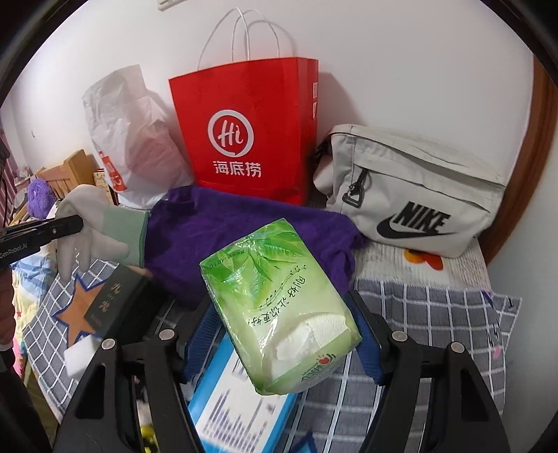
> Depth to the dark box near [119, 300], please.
Roughly 8.3 inches.
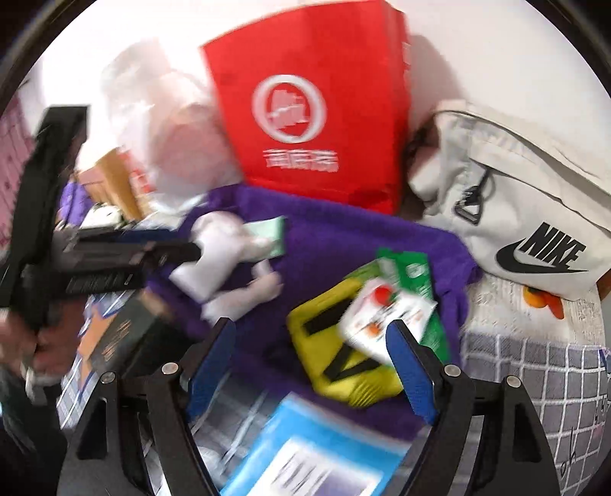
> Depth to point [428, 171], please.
Roughly 9.0 inches.
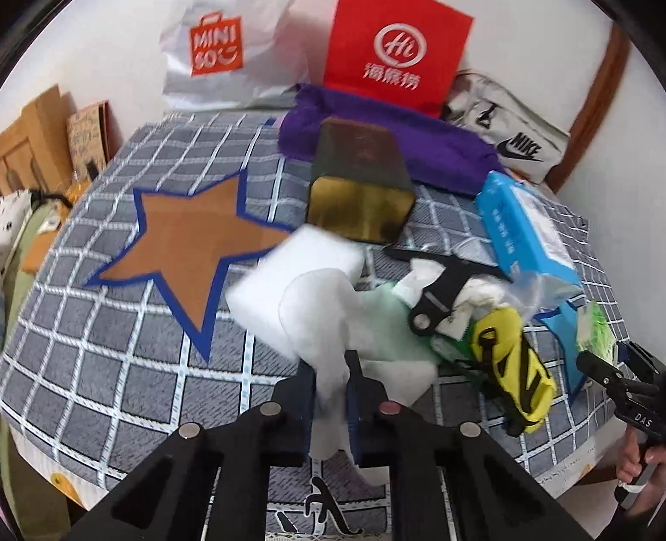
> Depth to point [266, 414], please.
Roughly 2.8 inches.
